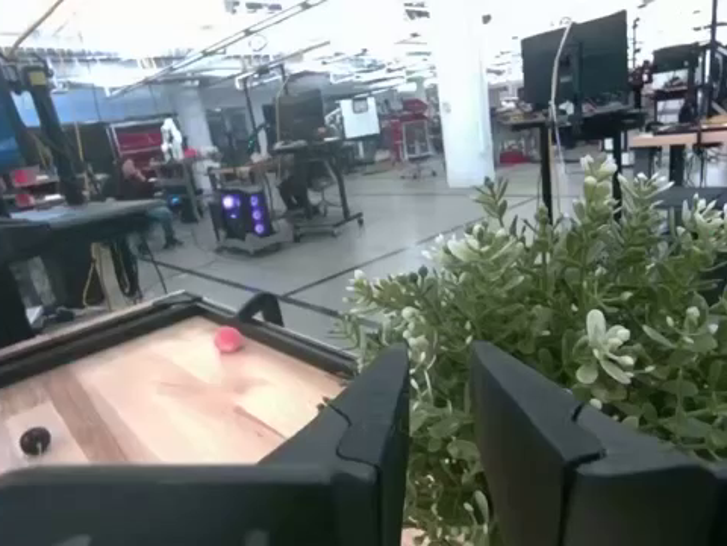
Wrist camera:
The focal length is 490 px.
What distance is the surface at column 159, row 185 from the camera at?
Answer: around 4.83 metres
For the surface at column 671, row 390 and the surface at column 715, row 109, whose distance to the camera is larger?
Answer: the surface at column 715, row 109
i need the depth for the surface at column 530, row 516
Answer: around 0.08 metres
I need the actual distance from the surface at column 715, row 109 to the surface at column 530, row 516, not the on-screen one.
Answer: around 3.20 metres
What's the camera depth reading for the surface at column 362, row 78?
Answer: around 5.17 metres
